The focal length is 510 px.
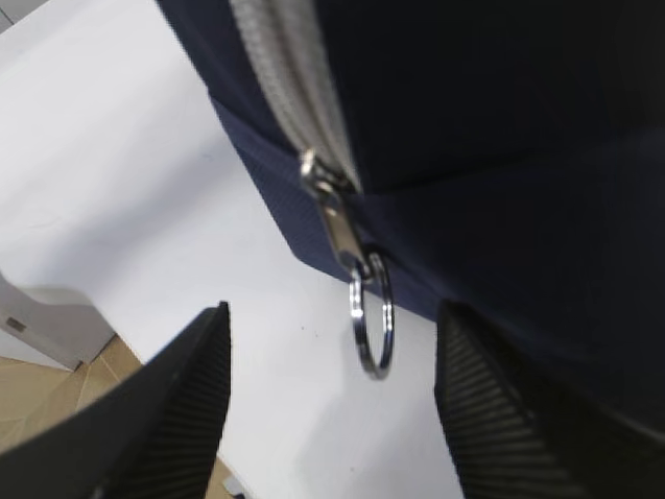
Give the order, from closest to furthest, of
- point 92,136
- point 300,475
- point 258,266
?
1. point 300,475
2. point 258,266
3. point 92,136

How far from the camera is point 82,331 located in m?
1.327

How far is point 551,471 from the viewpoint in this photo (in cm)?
6.4

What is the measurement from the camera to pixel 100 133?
341 mm

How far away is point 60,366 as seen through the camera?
1.381 meters

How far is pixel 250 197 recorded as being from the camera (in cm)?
25.2

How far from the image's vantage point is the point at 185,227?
25.5 centimetres

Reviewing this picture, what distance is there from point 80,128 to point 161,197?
0.416 ft

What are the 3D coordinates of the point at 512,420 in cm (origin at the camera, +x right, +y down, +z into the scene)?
(2.7, 2.5, 7.7)

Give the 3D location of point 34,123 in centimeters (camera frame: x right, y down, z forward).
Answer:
(-22.4, -9.5, 38.7)

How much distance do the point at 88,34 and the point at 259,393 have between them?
0.419m

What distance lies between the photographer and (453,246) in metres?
0.100

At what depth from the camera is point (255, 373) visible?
194 millimetres

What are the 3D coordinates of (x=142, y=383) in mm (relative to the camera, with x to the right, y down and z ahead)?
(-31, 22, 85)

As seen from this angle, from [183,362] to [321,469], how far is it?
0.297 feet

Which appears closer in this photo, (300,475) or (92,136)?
(300,475)

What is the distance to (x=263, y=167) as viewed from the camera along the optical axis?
126 millimetres

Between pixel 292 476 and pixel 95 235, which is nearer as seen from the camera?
pixel 292 476

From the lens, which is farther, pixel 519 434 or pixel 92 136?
pixel 92 136

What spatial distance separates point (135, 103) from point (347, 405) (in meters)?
0.272

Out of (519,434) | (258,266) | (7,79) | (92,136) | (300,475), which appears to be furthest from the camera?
(7,79)

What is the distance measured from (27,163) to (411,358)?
0.308m

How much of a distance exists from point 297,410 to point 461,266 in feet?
0.321
